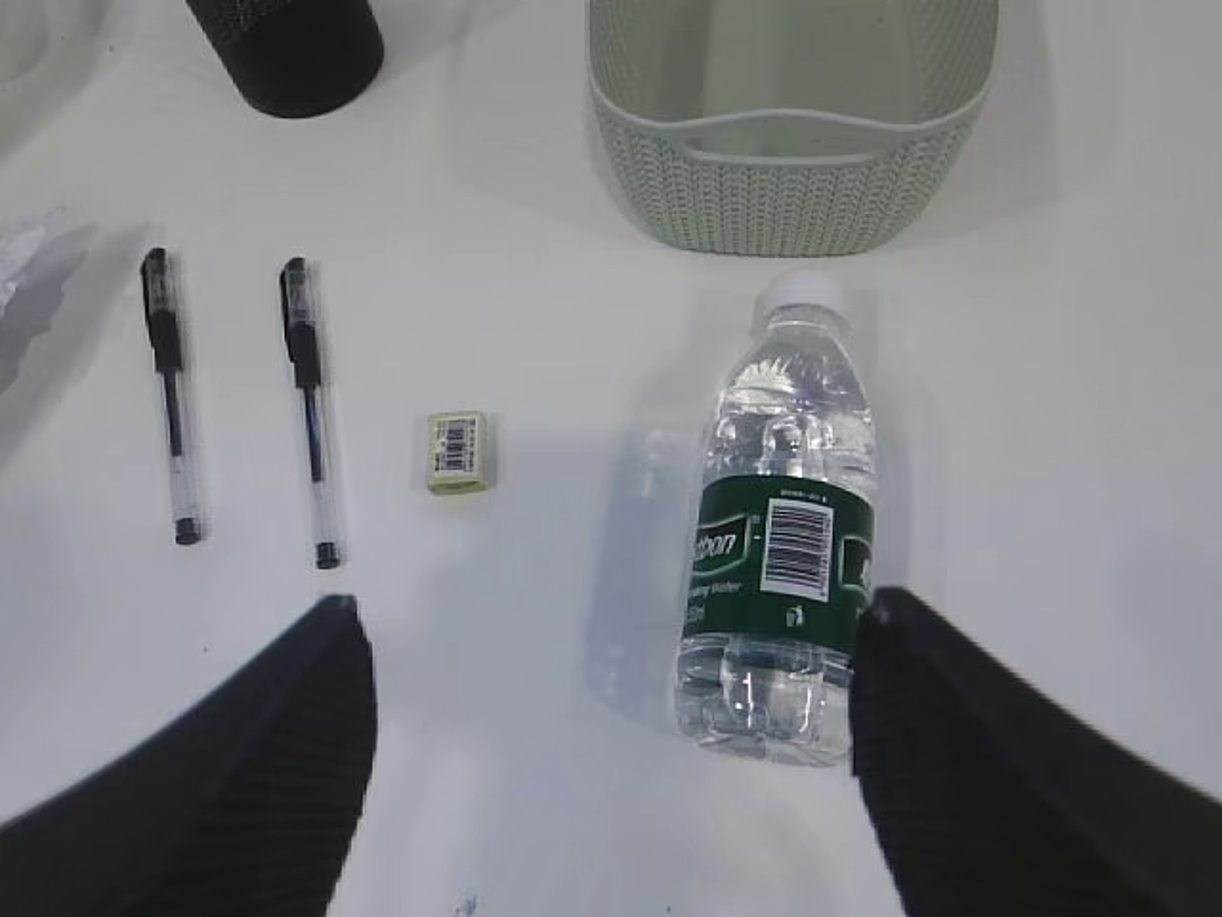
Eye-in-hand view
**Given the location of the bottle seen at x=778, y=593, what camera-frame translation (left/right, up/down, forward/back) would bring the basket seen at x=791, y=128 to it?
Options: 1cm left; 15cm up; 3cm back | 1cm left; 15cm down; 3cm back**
1cm left; 15cm down; 3cm back

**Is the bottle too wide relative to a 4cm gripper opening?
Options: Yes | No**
Yes

